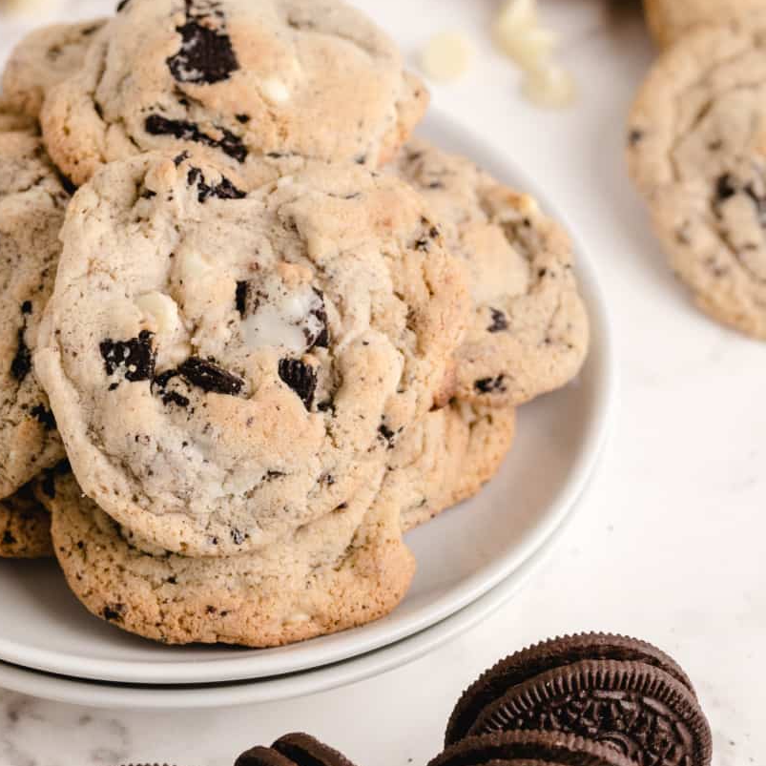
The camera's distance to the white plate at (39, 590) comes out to 573 mm.
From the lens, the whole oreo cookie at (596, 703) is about 544 mm away.
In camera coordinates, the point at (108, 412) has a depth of 545 mm.
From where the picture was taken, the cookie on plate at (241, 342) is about 554 mm away.
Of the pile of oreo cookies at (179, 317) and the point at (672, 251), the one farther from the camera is the point at (672, 251).
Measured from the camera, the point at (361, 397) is 551 mm away.
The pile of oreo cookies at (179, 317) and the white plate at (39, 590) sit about 64 mm from each other.
